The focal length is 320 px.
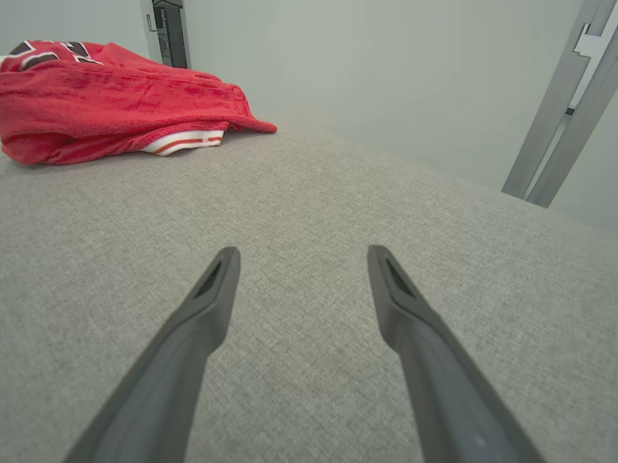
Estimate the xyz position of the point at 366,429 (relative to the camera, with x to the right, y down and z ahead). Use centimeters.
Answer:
(2.1, 7.1, 11.4)

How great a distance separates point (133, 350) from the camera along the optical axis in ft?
0.437

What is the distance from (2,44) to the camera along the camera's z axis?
1.843 ft

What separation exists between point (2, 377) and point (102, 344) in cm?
4.1

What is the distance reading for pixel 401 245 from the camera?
0.657 feet

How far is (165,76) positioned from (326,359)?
32.2cm

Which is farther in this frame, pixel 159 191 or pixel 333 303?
pixel 159 191

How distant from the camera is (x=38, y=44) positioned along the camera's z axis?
251 mm

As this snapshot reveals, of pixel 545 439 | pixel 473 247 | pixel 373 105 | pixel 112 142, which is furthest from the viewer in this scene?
pixel 373 105

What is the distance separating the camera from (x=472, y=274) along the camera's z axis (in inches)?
7.21

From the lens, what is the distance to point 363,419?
116 millimetres

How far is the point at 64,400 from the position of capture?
116 millimetres

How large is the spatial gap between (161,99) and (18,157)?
13.6cm

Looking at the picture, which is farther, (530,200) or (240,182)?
(530,200)

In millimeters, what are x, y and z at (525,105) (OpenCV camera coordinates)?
(335, -195, 502)

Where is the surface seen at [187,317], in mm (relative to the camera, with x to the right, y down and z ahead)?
(-30, 21, 77)

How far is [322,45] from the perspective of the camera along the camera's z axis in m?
0.690

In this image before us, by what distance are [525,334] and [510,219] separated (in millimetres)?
119

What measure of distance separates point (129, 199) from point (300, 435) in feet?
0.657

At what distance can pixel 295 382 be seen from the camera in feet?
0.412

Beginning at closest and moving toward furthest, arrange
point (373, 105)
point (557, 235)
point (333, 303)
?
point (333, 303) < point (557, 235) < point (373, 105)

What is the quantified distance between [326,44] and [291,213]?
607 mm

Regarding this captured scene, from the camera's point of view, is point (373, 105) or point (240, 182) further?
point (373, 105)
